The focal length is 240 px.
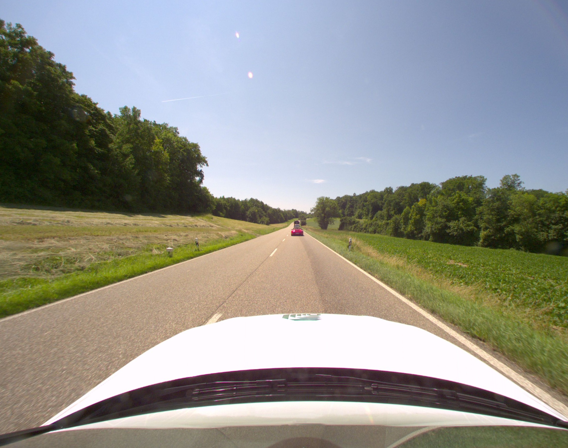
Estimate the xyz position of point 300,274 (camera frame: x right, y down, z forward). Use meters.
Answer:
(0.55, 1.58, 7.45)

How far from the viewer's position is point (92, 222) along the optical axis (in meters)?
18.7

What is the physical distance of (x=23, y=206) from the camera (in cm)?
2196

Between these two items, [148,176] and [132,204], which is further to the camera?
[148,176]

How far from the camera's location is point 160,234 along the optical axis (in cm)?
1787

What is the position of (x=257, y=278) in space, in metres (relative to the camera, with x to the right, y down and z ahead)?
(-0.77, 1.58, 6.98)

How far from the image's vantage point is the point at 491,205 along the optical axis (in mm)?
57954

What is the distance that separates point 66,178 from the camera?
27427 millimetres

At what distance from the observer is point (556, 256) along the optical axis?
1579 inches

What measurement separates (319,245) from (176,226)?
16.5 m

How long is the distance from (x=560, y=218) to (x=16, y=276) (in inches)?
2915

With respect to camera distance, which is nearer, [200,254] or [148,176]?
[200,254]

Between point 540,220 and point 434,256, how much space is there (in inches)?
1746

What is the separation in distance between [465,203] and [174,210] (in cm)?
8531

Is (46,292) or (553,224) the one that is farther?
(553,224)

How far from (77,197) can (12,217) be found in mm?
17272

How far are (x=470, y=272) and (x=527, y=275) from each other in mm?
9189

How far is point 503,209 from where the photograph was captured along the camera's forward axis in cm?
5647

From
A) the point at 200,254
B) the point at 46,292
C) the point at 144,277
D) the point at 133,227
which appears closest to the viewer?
the point at 46,292

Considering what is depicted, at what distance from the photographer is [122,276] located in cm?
752

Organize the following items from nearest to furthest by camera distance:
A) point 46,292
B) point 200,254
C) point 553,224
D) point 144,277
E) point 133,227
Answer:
point 46,292 → point 144,277 → point 200,254 → point 133,227 → point 553,224

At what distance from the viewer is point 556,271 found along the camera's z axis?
73.1 feet

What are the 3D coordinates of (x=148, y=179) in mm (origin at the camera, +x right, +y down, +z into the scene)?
(-24721, -8116, 44950)
